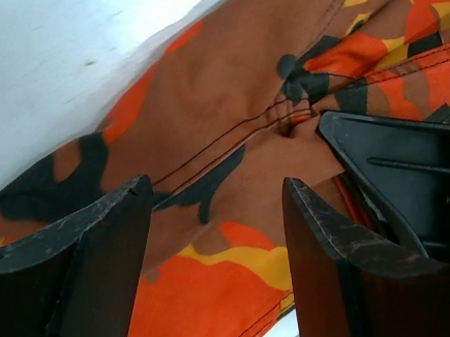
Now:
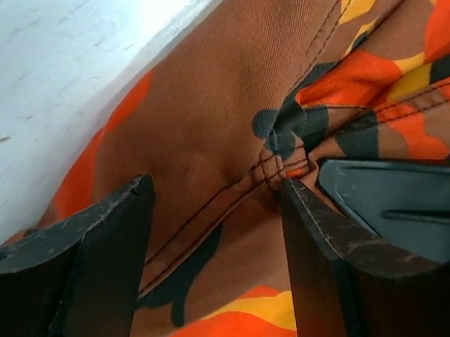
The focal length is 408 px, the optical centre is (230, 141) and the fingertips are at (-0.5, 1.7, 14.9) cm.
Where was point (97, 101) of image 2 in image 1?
[158, 38]
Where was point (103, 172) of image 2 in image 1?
[154, 95]
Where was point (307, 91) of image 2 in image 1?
[315, 61]
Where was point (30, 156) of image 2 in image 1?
[104, 81]
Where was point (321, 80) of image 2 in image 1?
[326, 51]
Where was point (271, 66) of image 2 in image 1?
[296, 20]
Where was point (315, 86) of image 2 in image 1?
[321, 56]
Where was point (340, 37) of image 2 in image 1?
[344, 18]
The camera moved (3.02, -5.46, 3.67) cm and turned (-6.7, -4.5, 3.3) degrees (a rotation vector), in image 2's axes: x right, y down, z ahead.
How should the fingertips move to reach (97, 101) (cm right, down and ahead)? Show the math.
Same point in image 1: (158, 38)
Lens distortion: small
Without the rotation = (158, 38) rotated by (6.7, 4.5, -3.3) degrees = (181, -9)
Shift in y = -9 − 101 = -110 px
Pixels from centre = -9 − 141 = -150 px
Depth = (focal length × move down − pixels from centre × move ahead) ÷ shift = (408 × (-5.46) − (-150) × 3.67) ÷ (-110) = (-2227.68 − (-550.5)) ÷ (-110) = -1677.18 ÷ (-110) = 15.2 cm
Right of the camera = (x − centre x) × depth ÷ focal length = (97 − 230) × 15.2 ÷ 408 = -5.0 cm
Down from the camera = (y − centre y) × depth ÷ focal length = (101 − 141) × 15.2 ÷ 408 = -1.5 cm
From the fingertips = (right, down, depth) − fingertips = (-5.0, -1.5, 15.2) − (-0.5, 1.7, 14.9) = (-4.5, -3.2, 0.3) cm
If I closed now, would that point be between the fingertips? no
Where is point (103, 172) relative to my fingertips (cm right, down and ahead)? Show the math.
Same point in image 1: (154, 95)
Lens distortion: small
Without the rotation = (154, 95) rotated by (6.7, 4.5, -3.3) degrees = (182, 50)
Shift in y = 50 − 172 = -122 px
Pixels from centre = 50 − 141 = -91 px
Depth = (focal length × move down − pixels from centre × move ahead) ÷ shift = (408 × (-5.46) − (-91) × 3.67) ÷ (-122) = (-2227.68 − (-333.97)) ÷ (-122) = -1893.71 ÷ (-122) = 15.5 cm
Right of the camera = (x − centre x) × depth ÷ focal length = (103 − 230) × 15.5 ÷ 408 = -4.8 cm
Down from the camera = (y − centre y) × depth ÷ focal length = (172 − 141) × 15.5 ÷ 408 = 1.2 cm
From the fingertips = (right, down, depth) − fingertips = (-4.8, 1.2, 15.5) − (-0.5, 1.7, 14.9) = (-4.3, -0.5, 0.6) cm
If I closed now, would that point be between the fingertips? maybe
